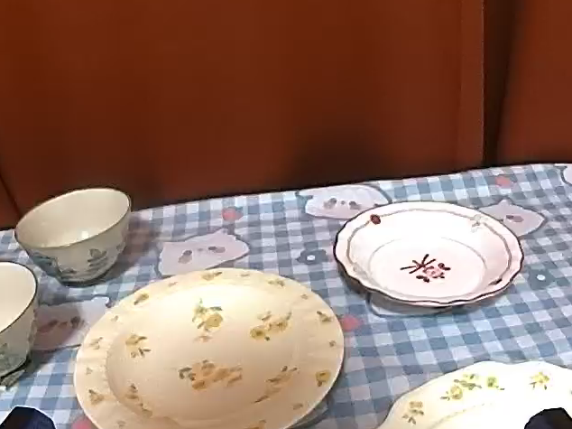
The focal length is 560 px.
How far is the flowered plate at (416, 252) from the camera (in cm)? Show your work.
Physical size ≈ 17.5 cm
Edges: (336, 254), (522, 254)
Apparent size = 522 - 336 = 186 px
Depth = focal length × physical size / apparent size = 560 × 17.5 / 186 = 52.7 cm
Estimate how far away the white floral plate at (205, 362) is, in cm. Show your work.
Physical size ≈ 20.3 cm
Edges: (75, 379), (343, 345)
Apparent size = √((343 - 75)² + (379 - 345)²) = 270 px
Depth = focal length × physical size / apparent size = 560 × 20.3 / 270 = 42.1 cm
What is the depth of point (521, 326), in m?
0.45
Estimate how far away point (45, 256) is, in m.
0.49
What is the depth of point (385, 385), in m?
0.41
